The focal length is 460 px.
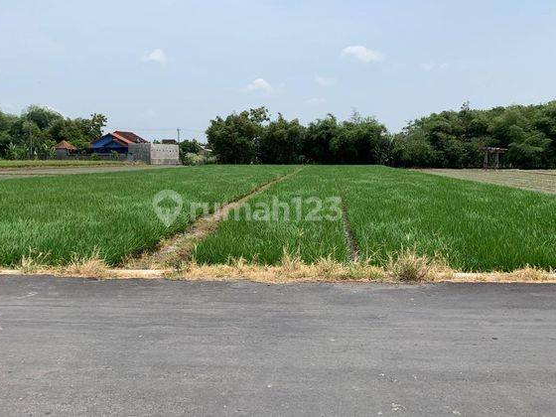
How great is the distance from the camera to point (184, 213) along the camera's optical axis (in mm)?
7894

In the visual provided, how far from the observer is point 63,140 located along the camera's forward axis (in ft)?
230

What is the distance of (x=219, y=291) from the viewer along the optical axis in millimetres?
3565

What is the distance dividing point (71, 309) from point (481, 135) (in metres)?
56.7

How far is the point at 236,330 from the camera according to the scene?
108 inches

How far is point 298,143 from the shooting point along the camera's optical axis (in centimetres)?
5781

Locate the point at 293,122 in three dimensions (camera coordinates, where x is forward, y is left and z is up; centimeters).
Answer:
(5858, -192, 1098)

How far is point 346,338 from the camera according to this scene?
2638 mm

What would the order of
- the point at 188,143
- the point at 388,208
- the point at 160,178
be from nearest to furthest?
the point at 388,208, the point at 160,178, the point at 188,143

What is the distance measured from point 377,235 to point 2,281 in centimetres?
406

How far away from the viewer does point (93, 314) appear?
2.97 m

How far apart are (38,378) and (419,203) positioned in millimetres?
9055

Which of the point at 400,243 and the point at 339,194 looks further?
the point at 339,194

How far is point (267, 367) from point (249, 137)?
57857mm

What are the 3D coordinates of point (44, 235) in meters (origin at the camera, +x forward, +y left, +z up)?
(5.01, 2.66, -0.31)

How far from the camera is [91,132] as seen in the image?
76.0m

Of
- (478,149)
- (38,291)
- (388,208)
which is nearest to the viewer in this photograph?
(38,291)

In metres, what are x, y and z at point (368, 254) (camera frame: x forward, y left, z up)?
(4.75, -0.93, -0.47)

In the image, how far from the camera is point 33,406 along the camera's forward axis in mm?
1828

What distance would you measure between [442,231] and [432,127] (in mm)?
50157

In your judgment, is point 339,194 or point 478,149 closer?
point 339,194

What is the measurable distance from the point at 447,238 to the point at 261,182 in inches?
580

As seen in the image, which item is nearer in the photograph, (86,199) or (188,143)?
(86,199)
